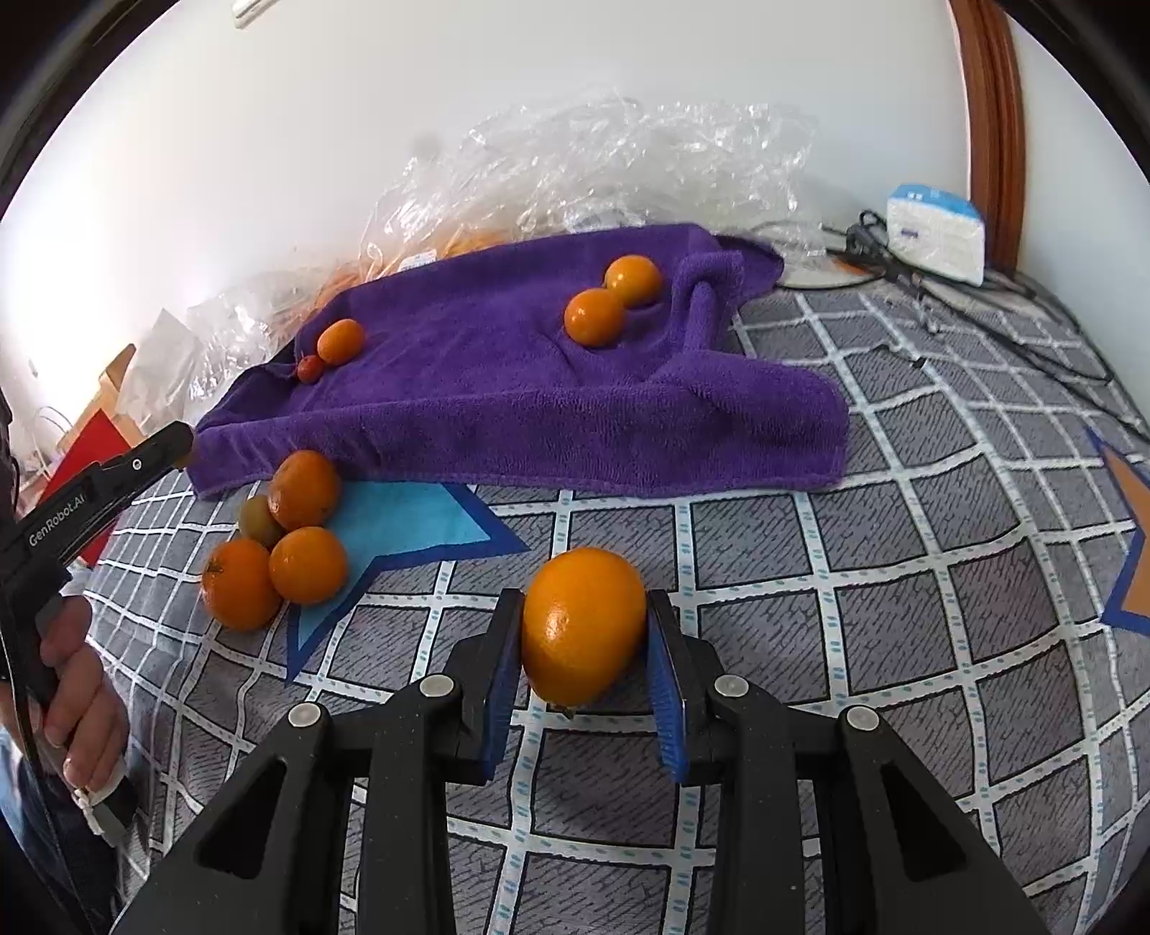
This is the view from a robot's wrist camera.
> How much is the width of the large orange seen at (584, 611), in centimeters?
I'd say 2.9 cm.
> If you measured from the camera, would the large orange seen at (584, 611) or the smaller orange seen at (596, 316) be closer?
The large orange is the nearer one.
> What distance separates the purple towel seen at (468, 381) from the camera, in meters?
It's roughly 0.230 m from the lens.
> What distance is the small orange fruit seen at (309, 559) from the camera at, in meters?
Its depth is about 0.146 m.
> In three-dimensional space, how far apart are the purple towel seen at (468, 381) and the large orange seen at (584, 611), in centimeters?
They're about 16.9 cm apart.
